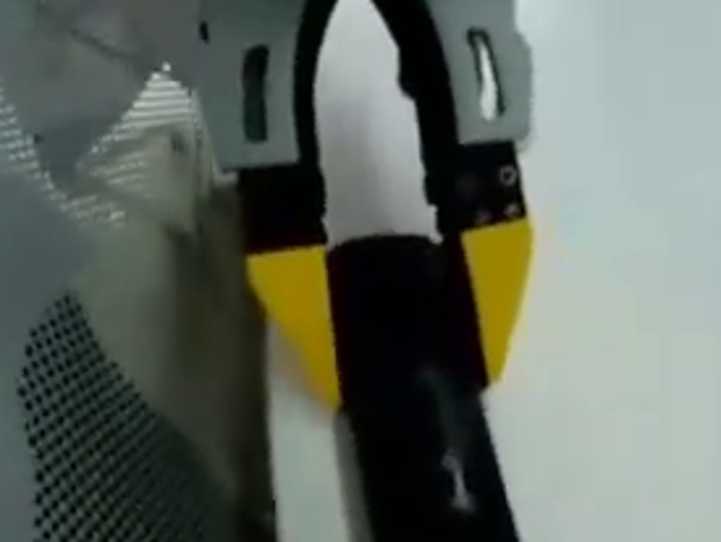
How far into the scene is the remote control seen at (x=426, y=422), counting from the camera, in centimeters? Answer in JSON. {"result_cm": 13.4}
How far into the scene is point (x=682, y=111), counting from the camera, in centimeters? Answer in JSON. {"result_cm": 24.9}
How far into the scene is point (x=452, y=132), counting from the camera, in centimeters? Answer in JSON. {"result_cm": 14.8}
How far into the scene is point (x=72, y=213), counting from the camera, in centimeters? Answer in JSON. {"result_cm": 19.9}
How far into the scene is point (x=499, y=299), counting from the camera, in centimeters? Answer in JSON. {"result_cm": 14.9}
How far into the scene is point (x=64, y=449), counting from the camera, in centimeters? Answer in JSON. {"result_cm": 15.3}
